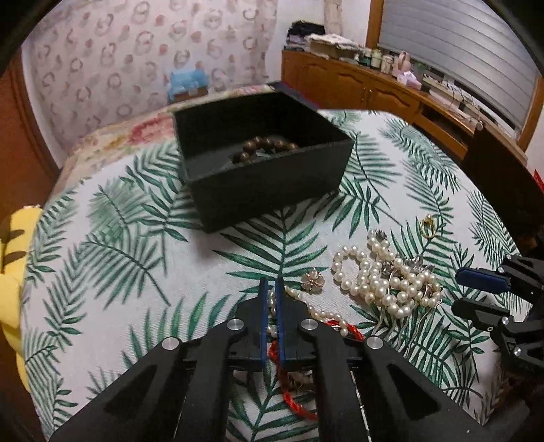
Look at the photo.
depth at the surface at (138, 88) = 123.1cm.
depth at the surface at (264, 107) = 21.2cm.
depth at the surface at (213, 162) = 20.8cm.
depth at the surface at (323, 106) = 152.8cm.
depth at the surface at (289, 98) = 19.7cm.
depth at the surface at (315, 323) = 7.9cm.
